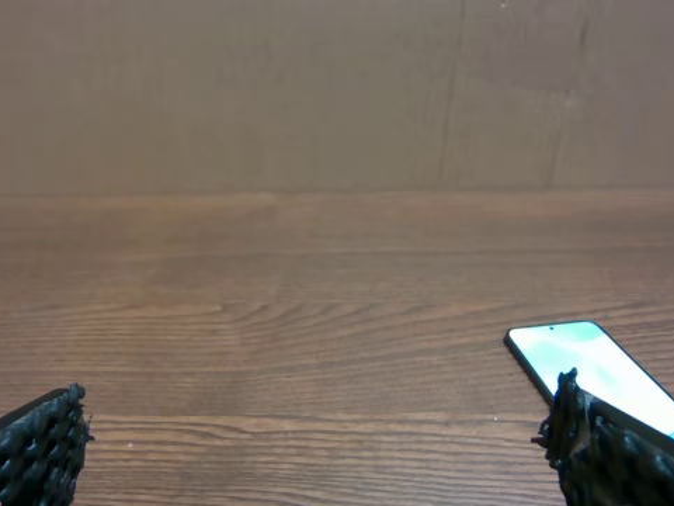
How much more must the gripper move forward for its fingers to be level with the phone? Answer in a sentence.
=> In the pointing direction, the distance still to close between the jaws and the phone is 0.200 meters.
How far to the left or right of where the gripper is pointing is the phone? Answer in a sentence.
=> Measured left/right from the fingertips, the phone sits 0.187 meters to the right.
